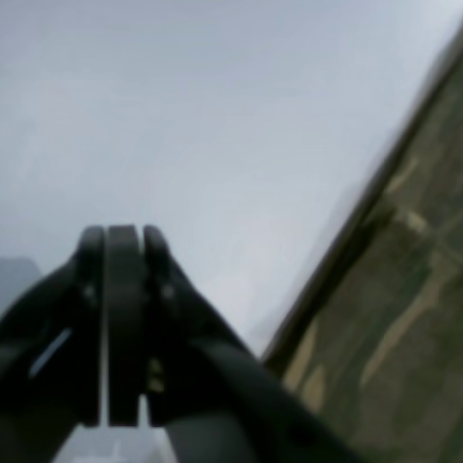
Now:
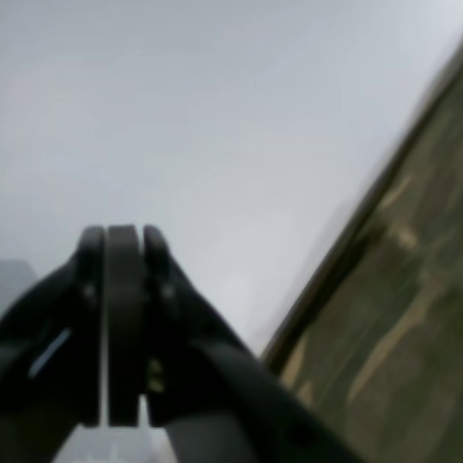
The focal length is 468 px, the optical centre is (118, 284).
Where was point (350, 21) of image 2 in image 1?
[352, 4]
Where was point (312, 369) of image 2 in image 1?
[323, 354]
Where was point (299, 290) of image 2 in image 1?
[309, 275]
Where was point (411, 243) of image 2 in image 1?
[421, 226]
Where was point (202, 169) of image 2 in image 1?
[208, 155]
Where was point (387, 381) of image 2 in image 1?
[401, 365]
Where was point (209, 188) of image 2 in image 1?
[215, 174]
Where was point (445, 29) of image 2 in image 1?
[448, 10]
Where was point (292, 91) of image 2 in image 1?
[296, 75]
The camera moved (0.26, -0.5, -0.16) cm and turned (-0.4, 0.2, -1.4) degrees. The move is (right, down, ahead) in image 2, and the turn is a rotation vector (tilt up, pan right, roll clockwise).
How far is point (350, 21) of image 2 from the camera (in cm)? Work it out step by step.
Match in image 1: (352, 4)
Lens distortion: small
With the camera's turn undone = (352, 4) rotated by (0.4, -0.2, 1.4) degrees = (358, 6)
Shift in y = 6 - 21 = -15 px
Pixels from centre = 6 - 284 = -278 px
Depth = (focal length × move down - pixels from centre × move ahead) / shift = (468 × (-0.5) - (-278) × (-0.16)) / (-15) = (-234 - 44.48) / (-15) = -278.48 / (-15) = 18.6 cm
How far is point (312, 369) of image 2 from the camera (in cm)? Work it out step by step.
Match in image 1: (323, 354)
Lens distortion: small
With the camera's turn undone = (323, 354) rotated by (0.4, -0.2, 1.4) degrees = (319, 356)
Shift in y = 356 - 369 = -13 px
Pixels from centre = 356 - 284 = 72 px
Depth = (focal length × move down - pixels from centre × move ahead) / shift = (468 × (-0.5) - 72 × (-0.16)) / (-13) = (-234 - (-11.52)) / (-13) = -222.48 / (-13) = 17.1 cm
